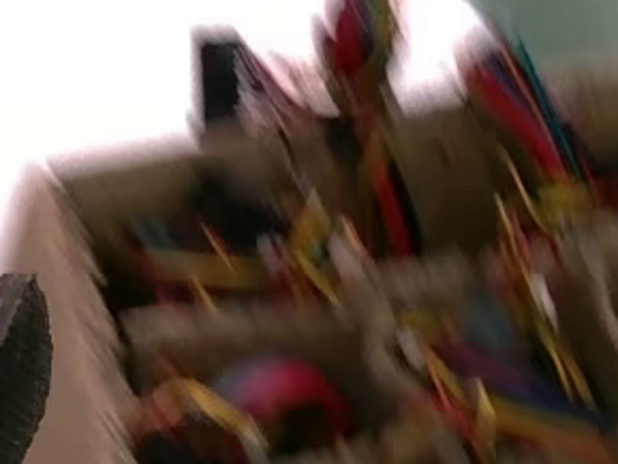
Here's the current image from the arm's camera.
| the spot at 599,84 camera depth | 0.432 metres |
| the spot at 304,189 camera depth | 0.392 metres |
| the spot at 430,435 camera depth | 0.301 metres |
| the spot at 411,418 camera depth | 0.312 metres |
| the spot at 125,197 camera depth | 0.370 metres |
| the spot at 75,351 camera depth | 0.296 metres |
